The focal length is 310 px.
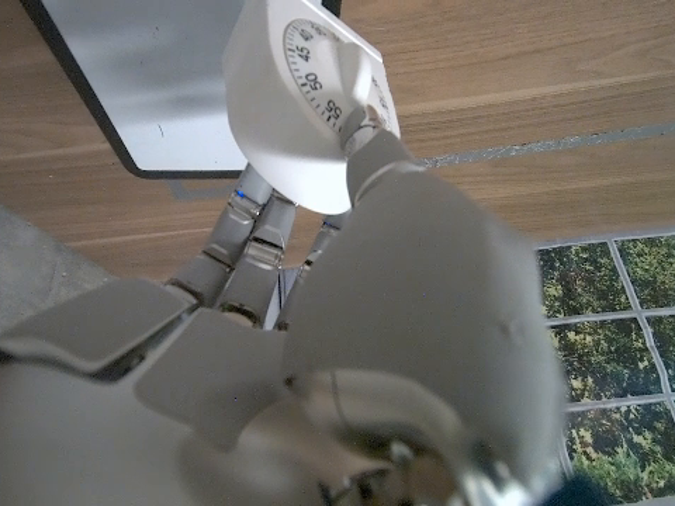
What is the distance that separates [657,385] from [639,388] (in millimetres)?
30

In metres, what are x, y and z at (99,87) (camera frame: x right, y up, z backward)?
(-0.199, 0.127, -0.250)

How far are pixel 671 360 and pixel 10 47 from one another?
0.931 m

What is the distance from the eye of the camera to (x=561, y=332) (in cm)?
58.3

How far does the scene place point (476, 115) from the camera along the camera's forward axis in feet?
1.142

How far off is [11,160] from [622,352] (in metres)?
0.902

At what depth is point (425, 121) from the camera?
34.5 cm

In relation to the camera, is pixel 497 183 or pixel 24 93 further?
pixel 497 183

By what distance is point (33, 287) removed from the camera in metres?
0.392

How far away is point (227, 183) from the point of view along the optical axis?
38.2cm

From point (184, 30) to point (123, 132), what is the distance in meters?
0.122

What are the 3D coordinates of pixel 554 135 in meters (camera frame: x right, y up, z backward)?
(0.248, 0.124, -0.393)

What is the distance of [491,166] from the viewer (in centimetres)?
42.4

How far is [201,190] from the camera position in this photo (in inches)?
15.26

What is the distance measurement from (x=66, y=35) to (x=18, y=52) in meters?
0.051

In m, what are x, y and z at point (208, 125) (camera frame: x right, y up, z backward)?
(-0.125, 0.113, -0.297)

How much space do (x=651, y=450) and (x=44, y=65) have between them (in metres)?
0.885

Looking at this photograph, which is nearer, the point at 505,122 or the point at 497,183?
the point at 505,122

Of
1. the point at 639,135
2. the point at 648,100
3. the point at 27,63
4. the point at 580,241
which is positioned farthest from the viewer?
the point at 580,241

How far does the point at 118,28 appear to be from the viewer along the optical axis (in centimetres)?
21.8

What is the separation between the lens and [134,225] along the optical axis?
430 mm

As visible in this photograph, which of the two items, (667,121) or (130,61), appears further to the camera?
(667,121)

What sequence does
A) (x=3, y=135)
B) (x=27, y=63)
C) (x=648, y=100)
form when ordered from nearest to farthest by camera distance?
(x=27, y=63), (x=3, y=135), (x=648, y=100)
